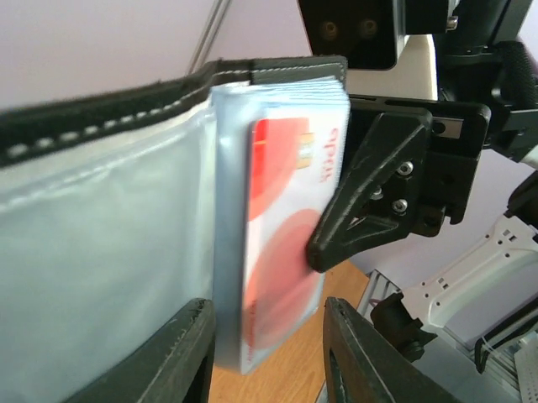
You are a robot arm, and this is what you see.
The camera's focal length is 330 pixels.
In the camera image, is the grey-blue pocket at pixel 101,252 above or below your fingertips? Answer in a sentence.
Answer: In the camera image, the grey-blue pocket at pixel 101,252 is above the fingertips.
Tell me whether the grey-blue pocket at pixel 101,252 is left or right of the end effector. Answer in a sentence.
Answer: In the photo, the grey-blue pocket at pixel 101,252 is found to the left of the gripper.
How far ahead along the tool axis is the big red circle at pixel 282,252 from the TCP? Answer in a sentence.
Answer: Only counting the approach direction, the big red circle at pixel 282,252 is forward of the fingertip plane by 0.8 in.
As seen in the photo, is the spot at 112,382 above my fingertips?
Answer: No.
